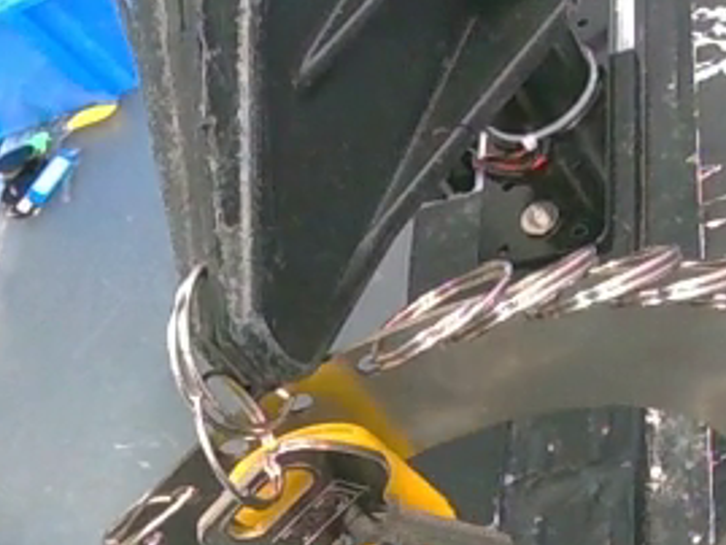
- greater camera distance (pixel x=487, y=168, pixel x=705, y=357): pixel x=487, y=168
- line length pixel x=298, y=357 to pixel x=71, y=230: 27.0 in
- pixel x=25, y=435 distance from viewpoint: 26.9 in
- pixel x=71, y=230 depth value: 30.8 in
